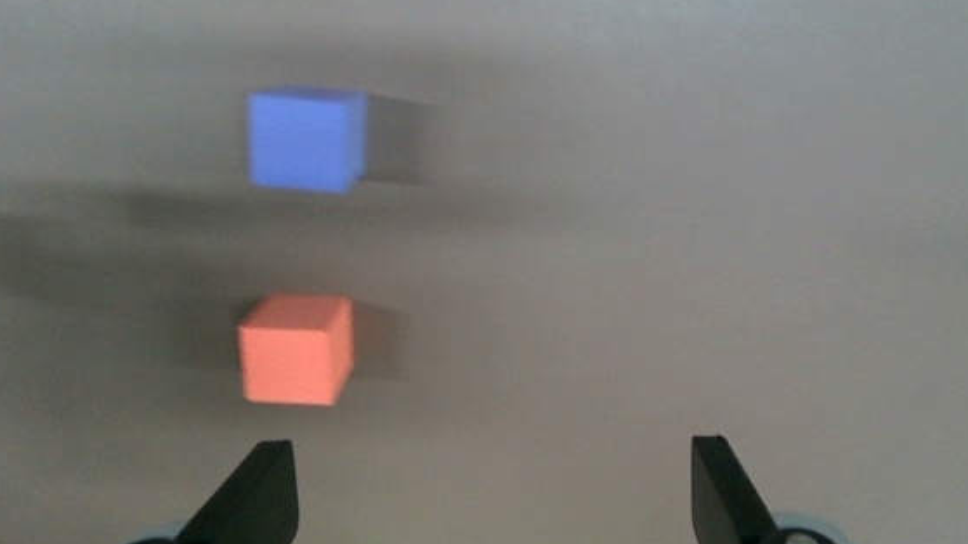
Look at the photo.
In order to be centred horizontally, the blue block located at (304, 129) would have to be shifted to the right.
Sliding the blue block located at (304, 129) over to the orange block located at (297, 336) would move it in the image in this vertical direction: down.
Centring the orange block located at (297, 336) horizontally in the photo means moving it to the right.
